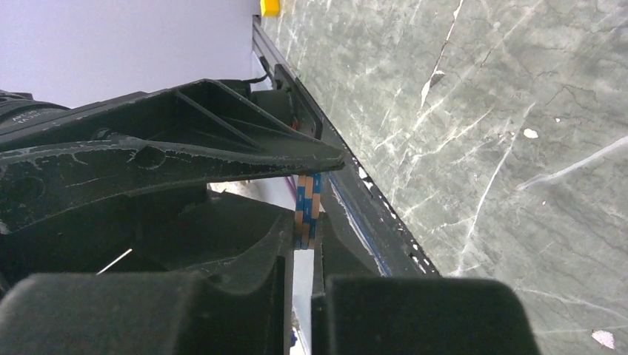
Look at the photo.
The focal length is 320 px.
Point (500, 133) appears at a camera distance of 19.0 centimetres.
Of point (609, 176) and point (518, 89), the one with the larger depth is point (518, 89).
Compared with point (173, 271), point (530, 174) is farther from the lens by 4.1 centimetres.
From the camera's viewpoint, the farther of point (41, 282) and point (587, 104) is point (587, 104).
